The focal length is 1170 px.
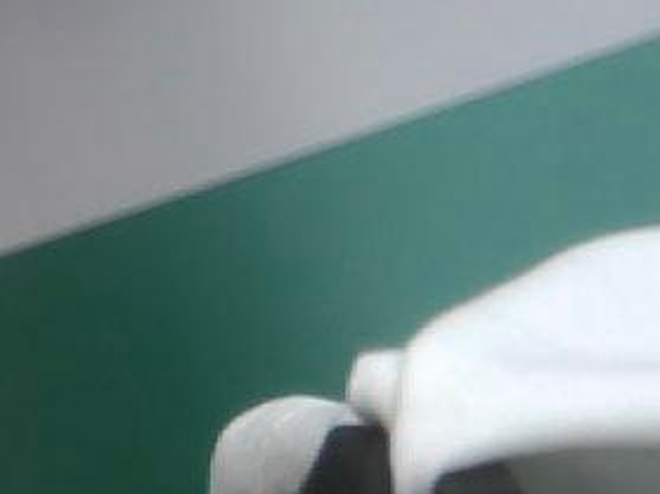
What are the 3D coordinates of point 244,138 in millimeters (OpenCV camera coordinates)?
(-153, -197, 2110)

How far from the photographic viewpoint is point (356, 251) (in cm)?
72.6

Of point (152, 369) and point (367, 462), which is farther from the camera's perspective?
point (152, 369)

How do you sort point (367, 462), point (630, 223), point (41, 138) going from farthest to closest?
point (41, 138) > point (630, 223) > point (367, 462)

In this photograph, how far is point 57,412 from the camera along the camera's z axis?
0.692 metres

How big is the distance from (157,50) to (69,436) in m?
1.740

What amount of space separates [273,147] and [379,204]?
1.349 metres

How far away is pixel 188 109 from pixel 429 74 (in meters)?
0.456

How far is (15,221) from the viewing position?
210.2 cm

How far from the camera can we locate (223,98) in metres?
2.194

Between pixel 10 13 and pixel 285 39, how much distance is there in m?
0.649

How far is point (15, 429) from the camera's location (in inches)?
27.19

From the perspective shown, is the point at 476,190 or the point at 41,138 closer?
the point at 476,190

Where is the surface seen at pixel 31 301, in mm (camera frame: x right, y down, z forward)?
(-187, 34, 756)

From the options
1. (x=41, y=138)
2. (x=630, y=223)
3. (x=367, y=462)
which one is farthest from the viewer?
(x=41, y=138)

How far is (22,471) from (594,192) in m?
0.372

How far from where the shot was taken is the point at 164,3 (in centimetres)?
243.1

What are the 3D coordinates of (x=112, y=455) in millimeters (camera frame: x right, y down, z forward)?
(-120, 115, 664)

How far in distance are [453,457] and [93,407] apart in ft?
1.980

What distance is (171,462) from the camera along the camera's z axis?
2.137 ft

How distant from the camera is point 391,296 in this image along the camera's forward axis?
695 mm

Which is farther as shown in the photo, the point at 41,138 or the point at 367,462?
the point at 41,138

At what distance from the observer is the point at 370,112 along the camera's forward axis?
2.086m
